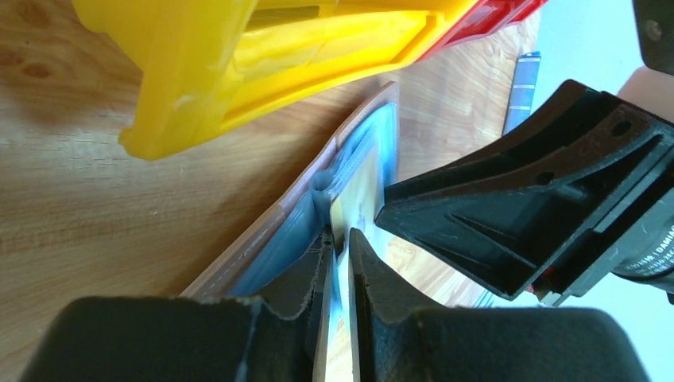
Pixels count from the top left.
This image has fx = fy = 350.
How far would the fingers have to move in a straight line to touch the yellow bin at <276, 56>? 3.6 in
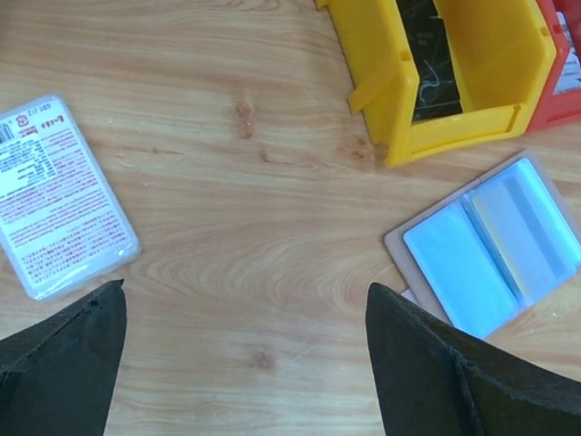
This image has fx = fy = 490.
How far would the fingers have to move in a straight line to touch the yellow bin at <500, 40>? 12.6 in
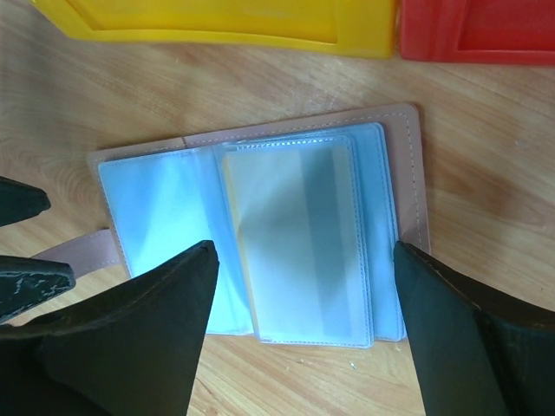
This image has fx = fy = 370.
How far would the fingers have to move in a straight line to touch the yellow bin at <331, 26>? 3.3 in
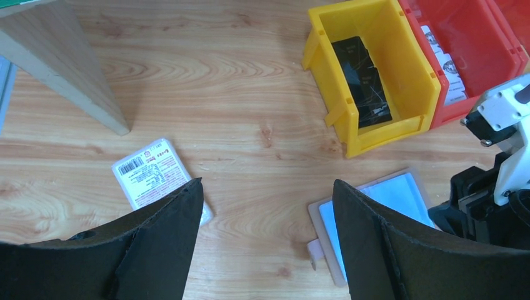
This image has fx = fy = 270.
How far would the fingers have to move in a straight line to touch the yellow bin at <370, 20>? 12.8 in
